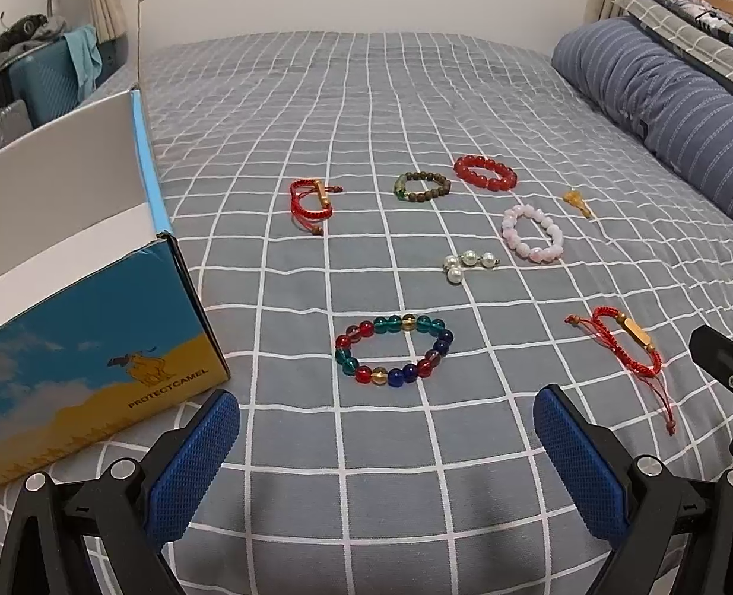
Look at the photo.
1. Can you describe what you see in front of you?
Several beaded bracelets, two red cord bracelets and a few other small trinkets lie on a grey bed cover with white grid lines, with an open cardboard box on the left and my gripper's blue-padded fingers in front.
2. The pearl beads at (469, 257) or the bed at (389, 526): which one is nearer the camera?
The bed.
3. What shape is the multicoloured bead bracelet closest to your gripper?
A round loop
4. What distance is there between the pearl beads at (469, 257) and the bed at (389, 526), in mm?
198 mm.
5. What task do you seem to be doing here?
I seem to be picking up jewellery spread over a bed, perhaps to put it in the box.
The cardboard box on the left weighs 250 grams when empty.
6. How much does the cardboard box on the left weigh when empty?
It weighs 250 grams when empty.
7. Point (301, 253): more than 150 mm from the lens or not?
Yes.
